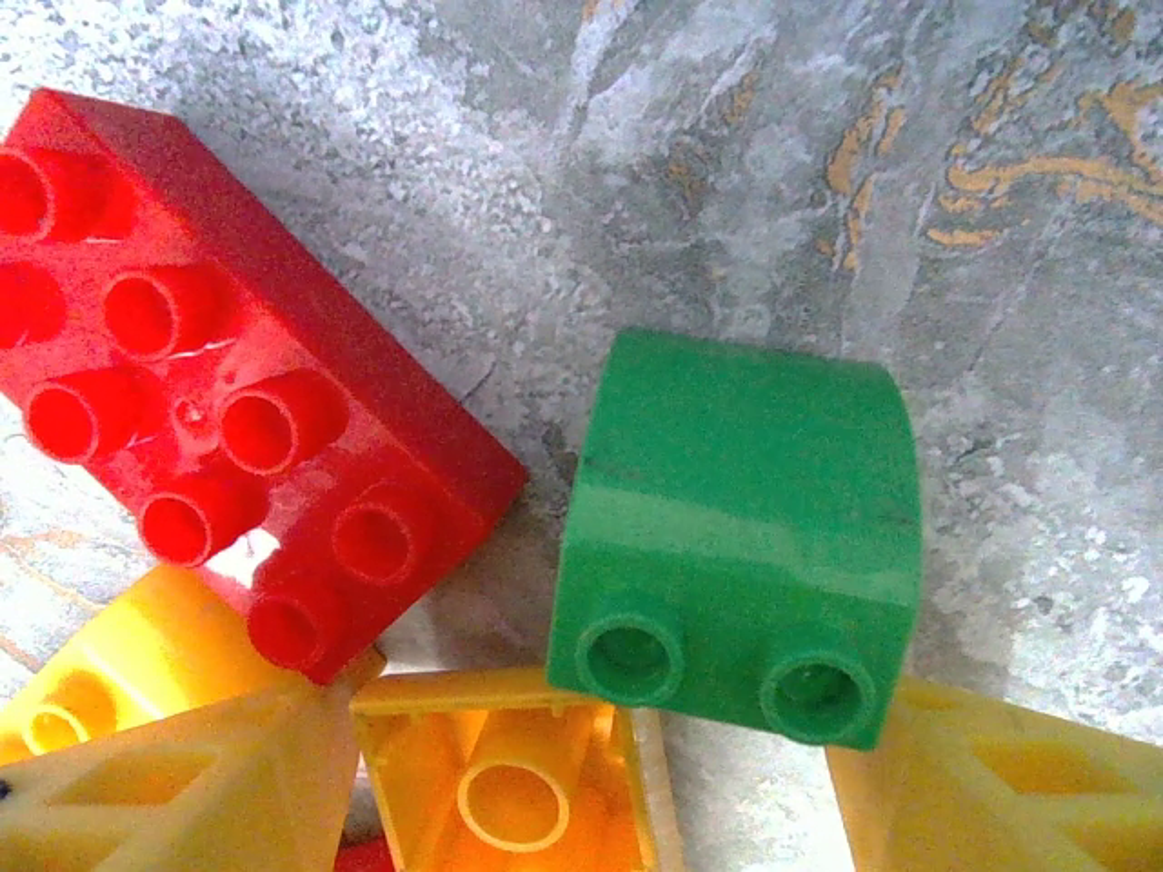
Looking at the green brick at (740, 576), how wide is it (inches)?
1.2
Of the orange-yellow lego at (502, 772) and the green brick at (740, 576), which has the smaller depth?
green brick
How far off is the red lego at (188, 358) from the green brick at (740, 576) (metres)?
0.063
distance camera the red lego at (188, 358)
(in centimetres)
7.7
